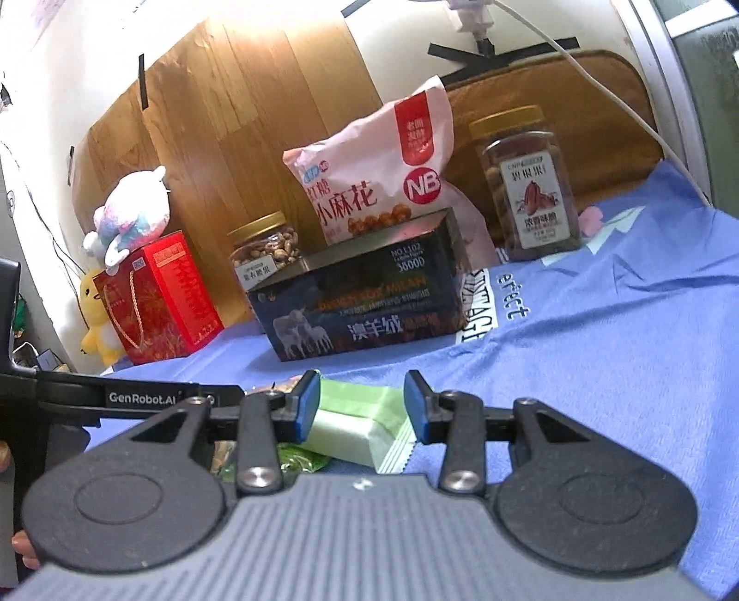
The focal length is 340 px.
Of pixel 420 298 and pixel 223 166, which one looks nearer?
pixel 420 298

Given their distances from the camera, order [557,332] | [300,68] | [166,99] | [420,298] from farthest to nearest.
[166,99] > [300,68] > [420,298] > [557,332]

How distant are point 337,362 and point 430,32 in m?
0.431

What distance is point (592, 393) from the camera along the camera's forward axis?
0.463 feet

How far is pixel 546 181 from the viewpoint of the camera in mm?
301

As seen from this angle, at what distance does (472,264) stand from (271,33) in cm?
43.5

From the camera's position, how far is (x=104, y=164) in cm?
53.4

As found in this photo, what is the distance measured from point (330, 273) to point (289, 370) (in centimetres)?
10.6

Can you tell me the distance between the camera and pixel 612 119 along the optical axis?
0.320m

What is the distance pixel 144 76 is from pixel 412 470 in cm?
71.3

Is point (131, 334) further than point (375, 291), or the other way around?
point (131, 334)

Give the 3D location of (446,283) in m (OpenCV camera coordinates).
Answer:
(0.063, -0.011, 0.257)

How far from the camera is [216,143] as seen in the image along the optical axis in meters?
0.476

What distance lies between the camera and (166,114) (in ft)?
1.534

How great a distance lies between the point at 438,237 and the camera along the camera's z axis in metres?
0.249

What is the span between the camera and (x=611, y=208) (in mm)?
333

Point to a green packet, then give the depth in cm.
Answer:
[356, 426], 17.0 cm

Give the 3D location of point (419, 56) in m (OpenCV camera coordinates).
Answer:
(0.074, -0.322, 0.373)
